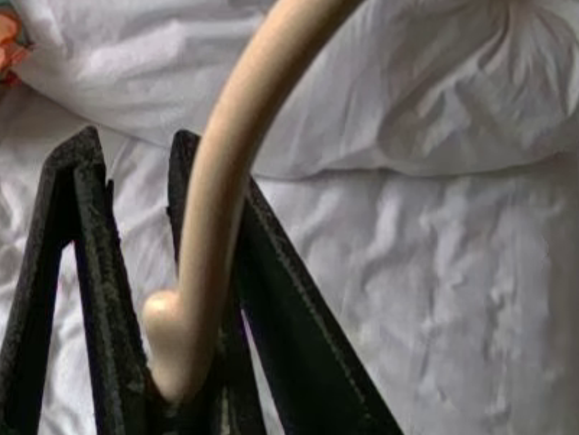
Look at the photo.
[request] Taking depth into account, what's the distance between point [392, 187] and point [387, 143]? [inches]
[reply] 2.7 inches
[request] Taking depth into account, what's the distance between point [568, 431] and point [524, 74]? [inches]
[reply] 13.4 inches
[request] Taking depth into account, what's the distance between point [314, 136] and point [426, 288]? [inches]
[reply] 7.0 inches
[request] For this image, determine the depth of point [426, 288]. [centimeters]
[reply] 92.6 centimeters
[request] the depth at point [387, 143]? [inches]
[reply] 36.6 inches
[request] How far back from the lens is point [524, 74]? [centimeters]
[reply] 98.4 centimeters
